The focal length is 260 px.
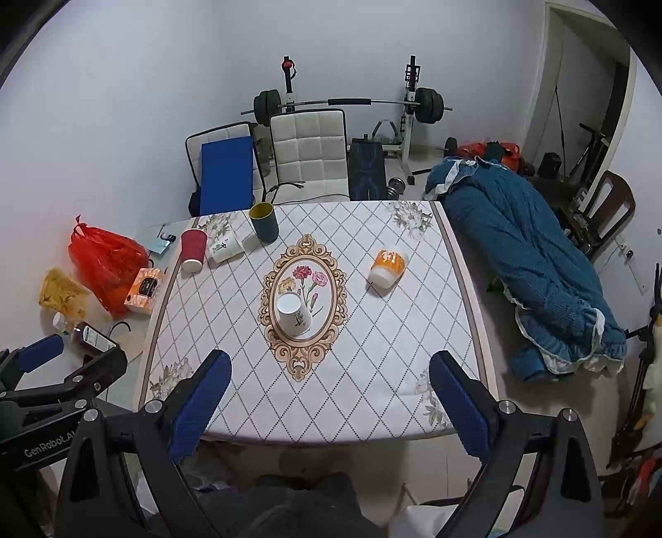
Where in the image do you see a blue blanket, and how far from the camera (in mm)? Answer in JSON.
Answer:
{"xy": [529, 257], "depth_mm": 1041}

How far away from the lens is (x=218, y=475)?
846 mm

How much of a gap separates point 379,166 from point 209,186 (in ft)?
4.332

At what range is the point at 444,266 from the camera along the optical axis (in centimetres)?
67.6

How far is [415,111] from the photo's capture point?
64.37 inches

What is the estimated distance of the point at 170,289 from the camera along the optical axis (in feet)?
2.300

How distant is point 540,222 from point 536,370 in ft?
2.850

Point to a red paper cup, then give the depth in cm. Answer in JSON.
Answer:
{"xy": [193, 250], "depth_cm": 72.8}

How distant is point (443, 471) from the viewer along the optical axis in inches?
33.98

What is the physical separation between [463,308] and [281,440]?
0.546 m

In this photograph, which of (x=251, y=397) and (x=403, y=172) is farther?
(x=403, y=172)

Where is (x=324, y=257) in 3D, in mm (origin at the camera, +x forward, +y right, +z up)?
(719, -11, 66)

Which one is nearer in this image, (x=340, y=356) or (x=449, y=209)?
(x=340, y=356)

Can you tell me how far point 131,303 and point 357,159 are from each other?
1.899m

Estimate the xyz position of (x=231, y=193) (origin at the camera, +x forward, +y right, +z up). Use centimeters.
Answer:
(111.1, -46.5, 42.1)

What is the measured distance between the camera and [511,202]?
1.253 meters

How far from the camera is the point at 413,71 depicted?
1405 mm

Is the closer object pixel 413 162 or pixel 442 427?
pixel 442 427

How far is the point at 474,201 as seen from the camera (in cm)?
139.4

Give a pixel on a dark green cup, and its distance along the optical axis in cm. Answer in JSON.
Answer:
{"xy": [265, 222], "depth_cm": 69.9}

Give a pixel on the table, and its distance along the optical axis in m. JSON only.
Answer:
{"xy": [372, 364], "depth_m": 0.545}

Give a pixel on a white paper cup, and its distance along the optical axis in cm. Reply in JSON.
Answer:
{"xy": [225, 247], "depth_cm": 72.3}
